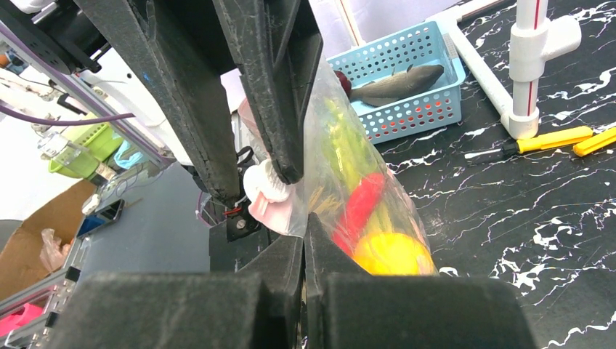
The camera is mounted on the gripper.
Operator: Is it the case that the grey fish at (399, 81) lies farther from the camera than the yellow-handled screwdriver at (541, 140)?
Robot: Yes
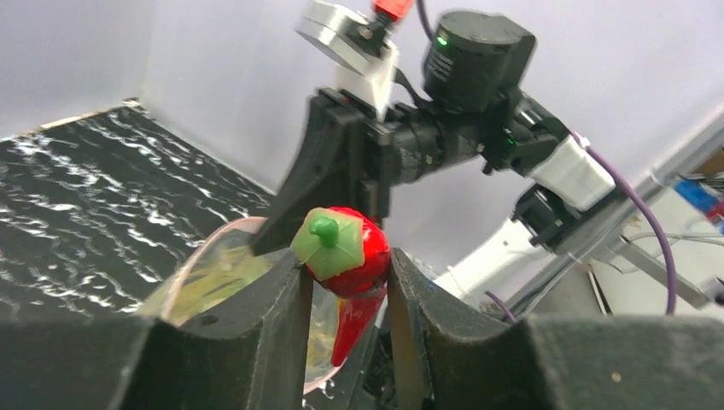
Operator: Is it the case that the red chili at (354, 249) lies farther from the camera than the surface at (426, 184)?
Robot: No
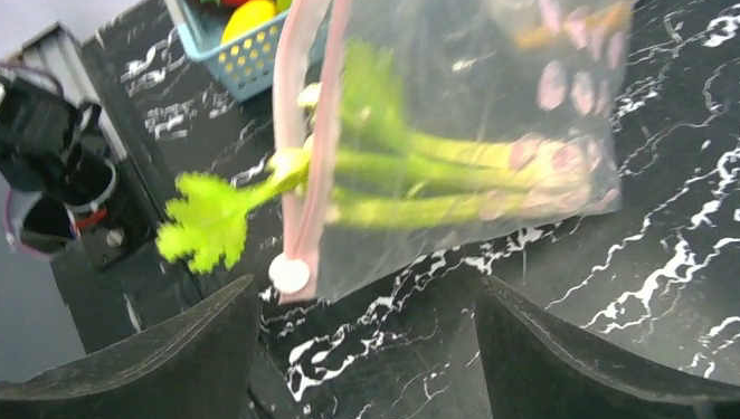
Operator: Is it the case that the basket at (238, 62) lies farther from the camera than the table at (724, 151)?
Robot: Yes
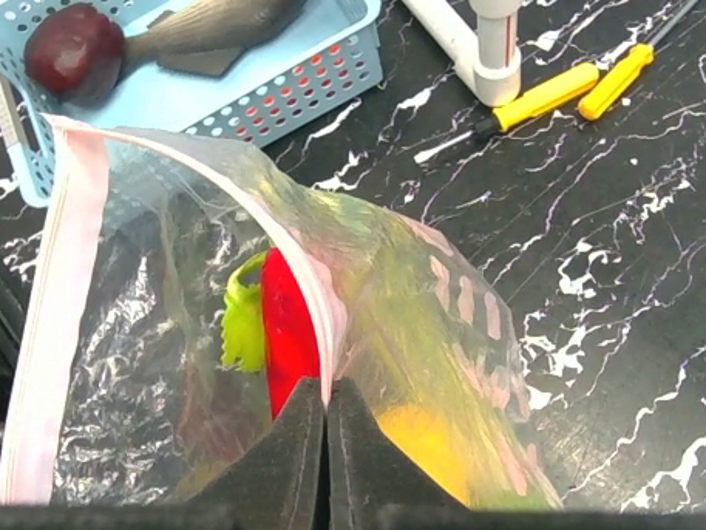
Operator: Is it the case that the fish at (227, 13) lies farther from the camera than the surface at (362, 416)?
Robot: Yes
